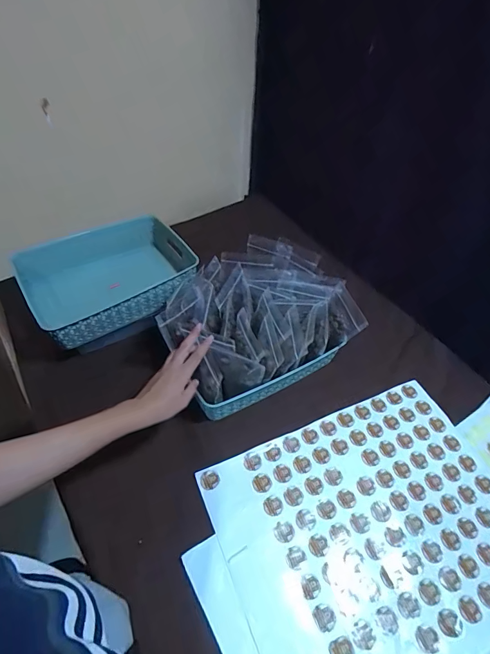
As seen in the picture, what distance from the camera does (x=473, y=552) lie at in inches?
22.63

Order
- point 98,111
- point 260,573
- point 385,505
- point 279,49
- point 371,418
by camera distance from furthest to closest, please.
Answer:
point 279,49, point 371,418, point 385,505, point 260,573, point 98,111

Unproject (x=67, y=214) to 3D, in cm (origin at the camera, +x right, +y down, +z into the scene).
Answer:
(-36.5, -23.1, 77.2)

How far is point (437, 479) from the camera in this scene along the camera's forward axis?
2.112 feet

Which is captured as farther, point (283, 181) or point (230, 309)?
point (283, 181)

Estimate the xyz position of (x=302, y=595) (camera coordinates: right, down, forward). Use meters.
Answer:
(0.082, 0.381, 0.534)

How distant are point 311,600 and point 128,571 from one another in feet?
0.871

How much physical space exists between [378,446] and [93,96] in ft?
2.241

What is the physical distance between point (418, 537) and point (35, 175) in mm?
855

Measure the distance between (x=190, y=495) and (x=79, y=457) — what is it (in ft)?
0.690

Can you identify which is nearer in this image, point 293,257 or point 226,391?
point 226,391

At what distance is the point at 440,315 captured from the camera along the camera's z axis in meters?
0.820

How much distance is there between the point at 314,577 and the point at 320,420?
0.809 feet

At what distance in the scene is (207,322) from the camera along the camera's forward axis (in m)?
0.661

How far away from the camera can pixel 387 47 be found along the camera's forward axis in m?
0.779

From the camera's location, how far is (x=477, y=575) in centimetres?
55.6

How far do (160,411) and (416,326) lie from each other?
0.612m

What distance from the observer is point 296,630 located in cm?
51.2

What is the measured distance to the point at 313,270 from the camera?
0.742 metres

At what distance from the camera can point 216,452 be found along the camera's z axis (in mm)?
653

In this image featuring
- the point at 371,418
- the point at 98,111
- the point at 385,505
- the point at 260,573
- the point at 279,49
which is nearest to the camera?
the point at 98,111

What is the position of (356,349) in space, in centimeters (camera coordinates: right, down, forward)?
(25.5, 5.1, 85.6)
